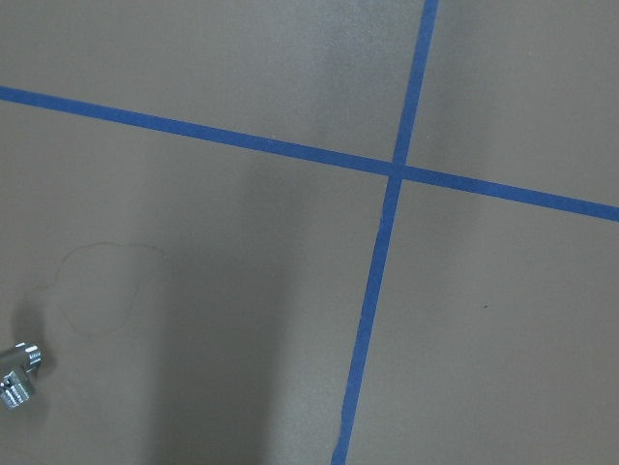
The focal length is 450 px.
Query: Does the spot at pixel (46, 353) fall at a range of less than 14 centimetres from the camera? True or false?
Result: False
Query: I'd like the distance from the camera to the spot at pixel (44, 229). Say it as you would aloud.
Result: Thirty-three centimetres
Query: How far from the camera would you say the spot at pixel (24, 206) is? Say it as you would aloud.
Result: Thirty-three centimetres
